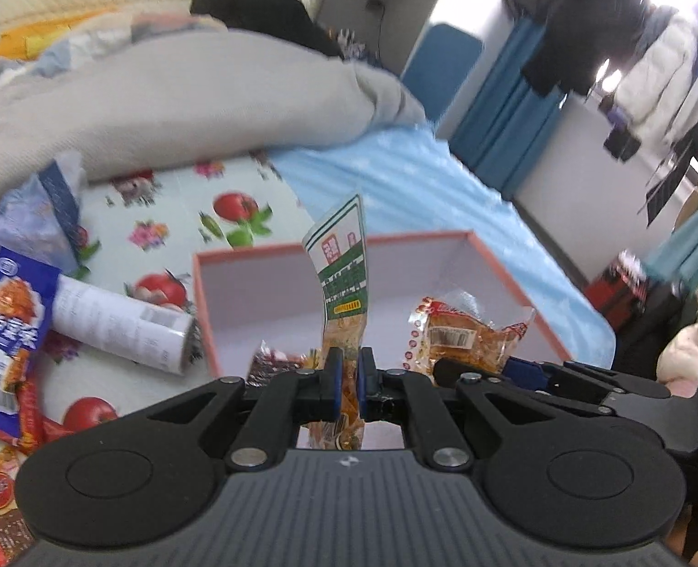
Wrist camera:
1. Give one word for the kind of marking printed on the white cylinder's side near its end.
Barcode
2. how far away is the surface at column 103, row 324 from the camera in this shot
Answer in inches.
9.9
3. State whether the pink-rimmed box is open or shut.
The pink-rimmed box is open.
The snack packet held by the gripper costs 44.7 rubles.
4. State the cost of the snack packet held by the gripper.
The snack packet costs 44.7 rubles.
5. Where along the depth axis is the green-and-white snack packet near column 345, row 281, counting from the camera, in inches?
6.1
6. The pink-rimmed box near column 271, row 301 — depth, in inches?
13.6
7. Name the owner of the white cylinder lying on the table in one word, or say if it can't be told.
Unknown
